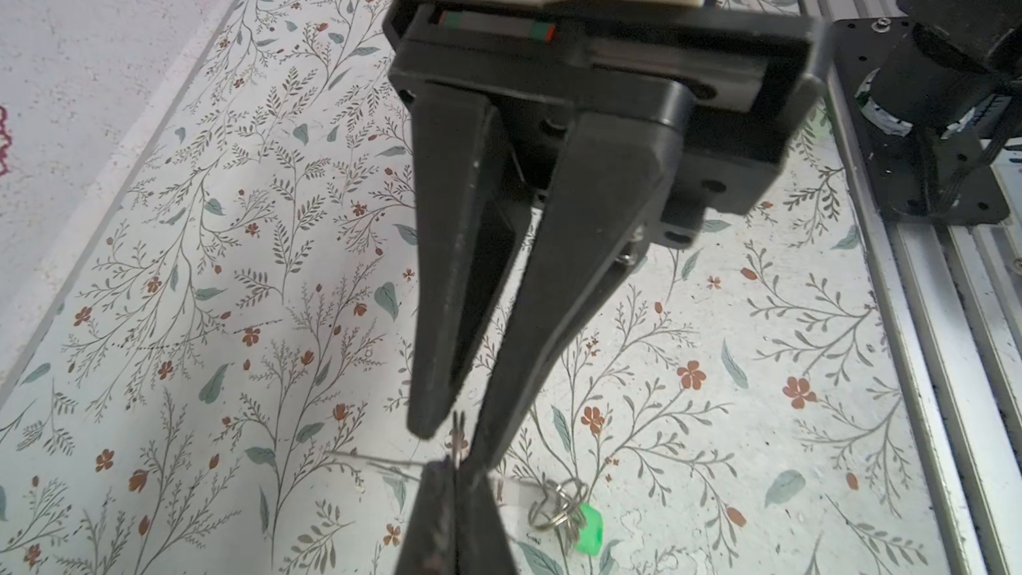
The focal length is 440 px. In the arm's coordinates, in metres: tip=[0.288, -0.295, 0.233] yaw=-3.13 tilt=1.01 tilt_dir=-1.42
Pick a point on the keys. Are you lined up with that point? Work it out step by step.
Keys: pixel (557, 506)
Going straight down, the gripper lands at: (525, 500)
Error right in the image ≈ 0.020 m
Error up in the image ≈ -0.003 m
Image right, in the arm's axes = (cos(yaw), sin(yaw)) = (cos(-3.13), sin(-3.13)) = (-1.000, -0.012)
Image up, in the arm's axes = (-sin(yaw), cos(yaw)) = (0.012, -1.000)
Move = error right × image right + error up × image up = 0.020 × (-1.000, -0.012) + (-0.003) × (0.012, -1.000) = (-0.020, 0.003) m
Target = tip + move = (0.288, -0.295) + (-0.020, 0.003) = (0.268, -0.292) m
Length of the move = √((-0.020)² + 0.003²) = 0.02022 m
Lined up (within 0.02 m)? 0.02022 ≥ 0.02, so no
